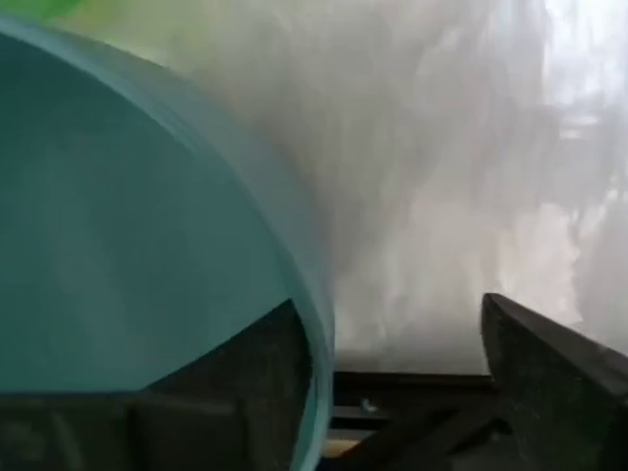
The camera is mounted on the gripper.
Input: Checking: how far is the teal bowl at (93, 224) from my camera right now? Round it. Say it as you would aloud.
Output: six inches
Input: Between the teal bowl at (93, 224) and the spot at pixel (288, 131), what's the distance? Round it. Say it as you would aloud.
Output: three inches
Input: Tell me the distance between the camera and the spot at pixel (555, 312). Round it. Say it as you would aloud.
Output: six inches
